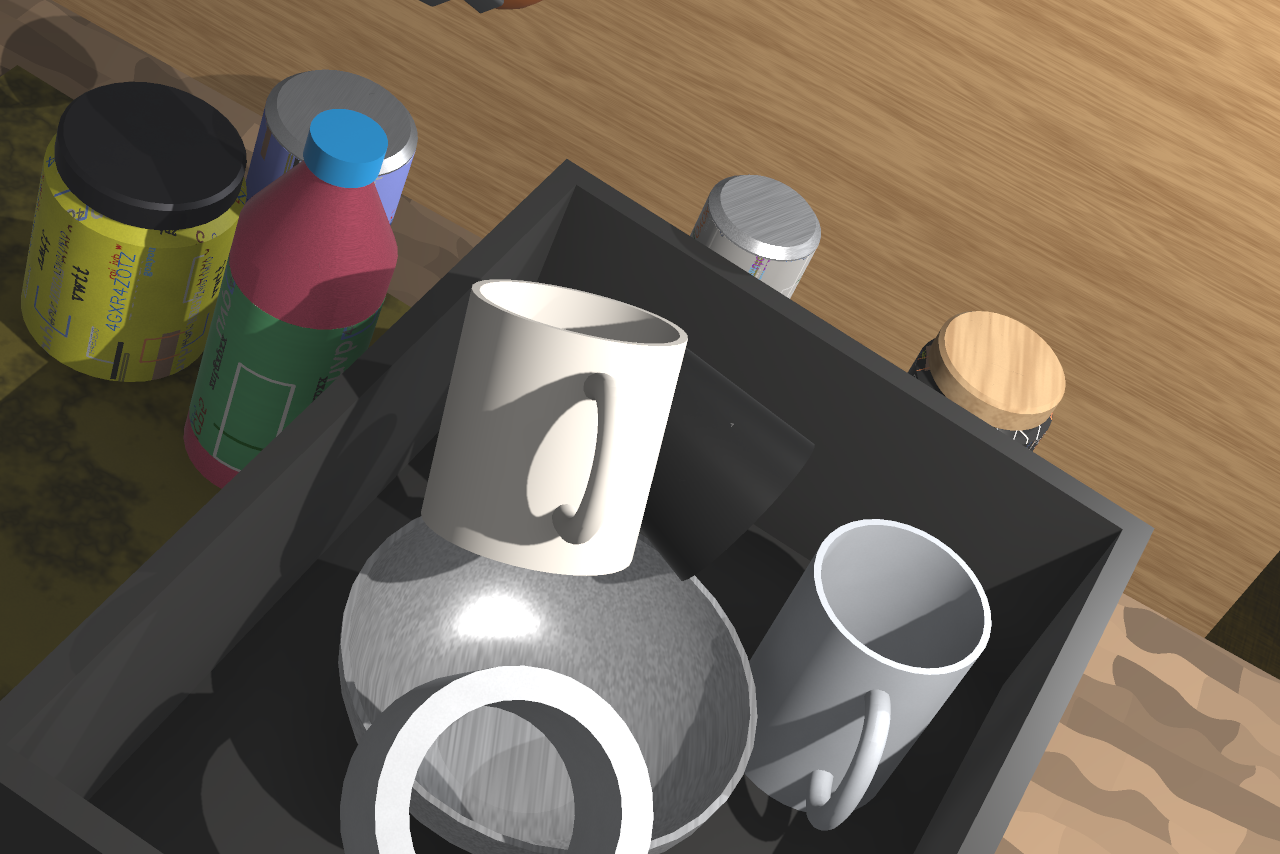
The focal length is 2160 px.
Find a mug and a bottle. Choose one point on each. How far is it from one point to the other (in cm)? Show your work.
Mug: pixel (851, 684), depth ≈ 84.6 cm
Bottle: pixel (294, 295), depth ≈ 83.5 cm
Offset across the image ≈ 26.5 cm
Depth offset = 84.6 − 83.5 = 1.1 cm
Straight-line distance = √(offset across the image² + depth offset²) = √(26.5² + 1.1²) = 26.5 cm
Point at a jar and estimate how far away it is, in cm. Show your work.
Location: (132, 231)
Edges: (90, 375), (170, 87)
Apparent size = √((170 − 90)² + (375 − 87)²) = 299 px
Real size ≈ 12.8 cm
Depth = focal length × real size ÷ apparent size = 2160 × 12.8 ÷ 299 = 92.5 cm
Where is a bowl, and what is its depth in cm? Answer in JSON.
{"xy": [569, 630], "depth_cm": 91.2}
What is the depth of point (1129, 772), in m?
0.98
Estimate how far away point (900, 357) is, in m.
1.45
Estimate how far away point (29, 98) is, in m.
1.04
